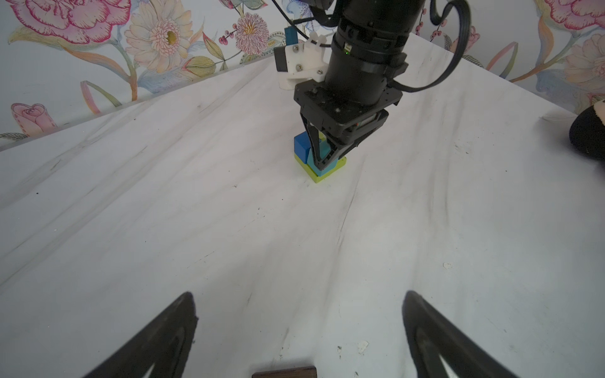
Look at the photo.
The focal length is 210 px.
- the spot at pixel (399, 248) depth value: 27.1 centimeters
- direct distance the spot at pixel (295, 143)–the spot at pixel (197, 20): 35.4 centimeters
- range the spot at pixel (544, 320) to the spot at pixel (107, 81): 74.3 centimeters
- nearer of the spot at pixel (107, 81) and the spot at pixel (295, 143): The spot at pixel (295, 143)
